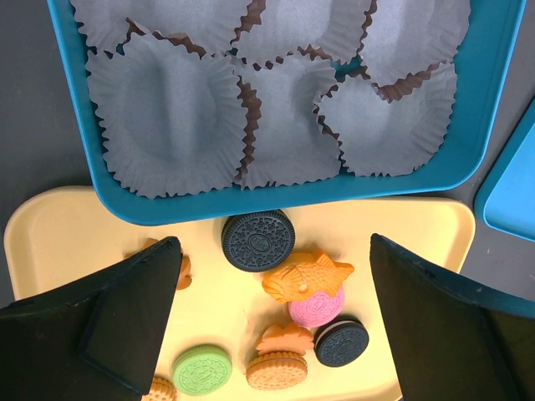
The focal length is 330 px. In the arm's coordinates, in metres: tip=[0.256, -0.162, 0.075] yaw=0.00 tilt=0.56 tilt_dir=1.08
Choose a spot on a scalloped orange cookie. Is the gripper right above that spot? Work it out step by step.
Scalloped orange cookie: pixel (276, 371)
Where the gripper would land: (247, 197)
Offset right in the image ~ 0.013 m
Offset up in the image ~ -0.134 m
Image right, in the arm's axes = (cos(yaw), sin(yaw)) = (cos(0.00), sin(0.00)) = (1.000, 0.000)
Image up, in the arm's axes = (-sin(yaw), cos(yaw)) = (0.000, 1.000)
Move = offset right * image right + offset up * image up = 0.013 * (1.000, 0.000) + (-0.134) * (0.000, 1.000) = (0.013, -0.134) m
New position = tip + move = (0.256, -0.162) + (0.013, -0.134) = (0.269, -0.296) m
Distance to move = sqrt(0.013**2 + (-0.134)**2) = 0.135 m
Lined up (within 0.02 m)? 0.135 >= 0.02, so no
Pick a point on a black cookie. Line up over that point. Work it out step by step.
Black cookie: pixel (259, 240)
Where the gripper would land: (247, 197)
Offset right in the image ~ 0.005 m
Offset up in the image ~ -0.025 m
Image right, in the arm's axes = (cos(yaw), sin(yaw)) = (cos(0.00), sin(0.00)) = (1.000, 0.000)
Image up, in the arm's axes = (-sin(yaw), cos(yaw)) = (0.000, 1.000)
Move = offset right * image right + offset up * image up = 0.005 * (1.000, 0.000) + (-0.025) * (0.000, 1.000) = (0.005, -0.025) m
New position = tip + move = (0.256, -0.162) + (0.005, -0.025) = (0.261, -0.187) m
Distance to move = sqrt(0.005**2 + (-0.025)**2) = 0.025 m
Already lined up (within 0.02 m)? 0.025 >= 0.02, so no
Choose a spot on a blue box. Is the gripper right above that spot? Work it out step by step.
Blue box: pixel (483, 58)
Where the gripper would land: (247, 197)
Offset right in the image ~ 0.113 m
Offset up in the image ~ 0.078 m
Image right, in the arm's axes = (cos(yaw), sin(yaw)) = (cos(0.00), sin(0.00)) = (1.000, 0.000)
Image up, in the arm's axes = (-sin(yaw), cos(yaw)) = (0.000, 1.000)
Move = offset right * image right + offset up * image up = 0.113 * (1.000, 0.000) + 0.078 * (0.000, 1.000) = (0.113, 0.078) m
New position = tip + move = (0.256, -0.162) + (0.113, 0.078) = (0.369, -0.084) m
Distance to move = sqrt(0.113**2 + 0.078**2) = 0.137 m
Lined up (within 0.02 m)? 0.137 >= 0.02, so no
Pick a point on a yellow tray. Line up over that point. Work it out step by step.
Yellow tray: pixel (62, 237)
Where the gripper would land: (247, 197)
Offset right in the image ~ -0.107 m
Offset up in the image ~ -0.013 m
Image right, in the arm's axes = (cos(yaw), sin(yaw)) = (cos(0.00), sin(0.00)) = (1.000, 0.000)
Image up, in the arm's axes = (-sin(yaw), cos(yaw)) = (0.000, 1.000)
Move = offset right * image right + offset up * image up = -0.107 * (1.000, 0.000) + (-0.013) * (0.000, 1.000) = (-0.107, -0.013) m
New position = tip + move = (0.256, -0.162) + (-0.107, -0.013) = (0.149, -0.175) m
Distance to move = sqrt((-0.107)**2 + (-0.013)**2) = 0.108 m
Already lined up (within 0.02 m)? 0.108 >= 0.02, so no
